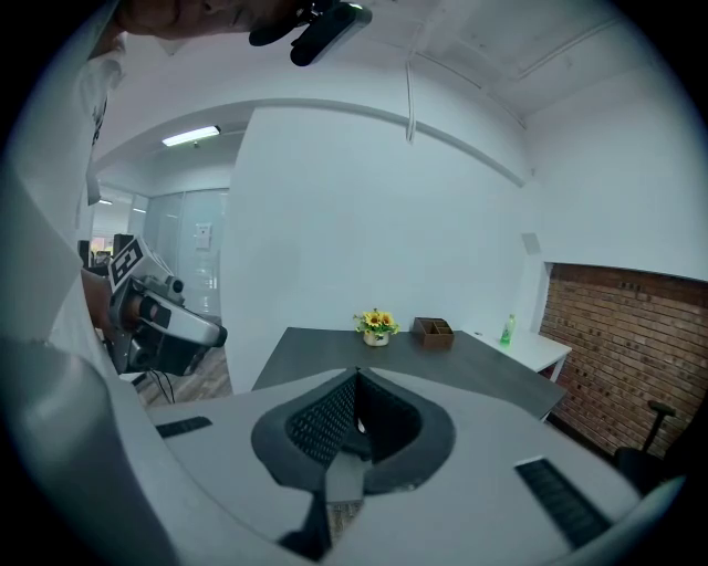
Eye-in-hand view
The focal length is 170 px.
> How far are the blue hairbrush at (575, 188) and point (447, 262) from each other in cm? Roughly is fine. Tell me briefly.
I don't see a blue hairbrush.
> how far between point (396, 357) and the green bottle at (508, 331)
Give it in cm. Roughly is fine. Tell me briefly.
A string stretched from point (396, 357) to the green bottle at (508, 331) would measure 77 centimetres.
